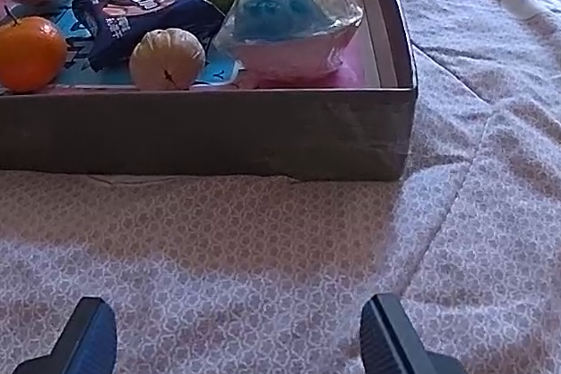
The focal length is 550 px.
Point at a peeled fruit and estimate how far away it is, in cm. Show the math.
Position in the image: (167, 59)
Endpoints: (129, 60), (204, 60)
Apparent span = 204 − 129 = 75 px
Real span ≈ 3.2 cm
Depth = focal length × real span ÷ apparent span = 550 × 3.2 ÷ 75 = 23.5 cm
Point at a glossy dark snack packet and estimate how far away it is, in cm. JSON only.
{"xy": [140, 11], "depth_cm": 25.9}
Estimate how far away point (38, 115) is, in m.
0.196
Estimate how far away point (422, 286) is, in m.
0.157
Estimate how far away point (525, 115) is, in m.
0.215
